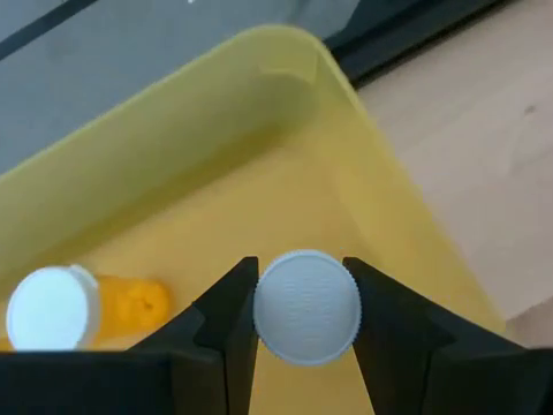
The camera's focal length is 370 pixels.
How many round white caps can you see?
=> There are two round white caps.
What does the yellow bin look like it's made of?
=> Plastic
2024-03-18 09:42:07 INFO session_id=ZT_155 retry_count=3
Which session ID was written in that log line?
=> The session ID in the log line is ZT_155.
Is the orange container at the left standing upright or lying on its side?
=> Lying on its side
How far into the scene is the spot at pixel [362, 229], counting from the camera?
=> around 0.152 metres
how far away is the bottle near [307, 308] from the camera in this shot
=> around 0.088 metres
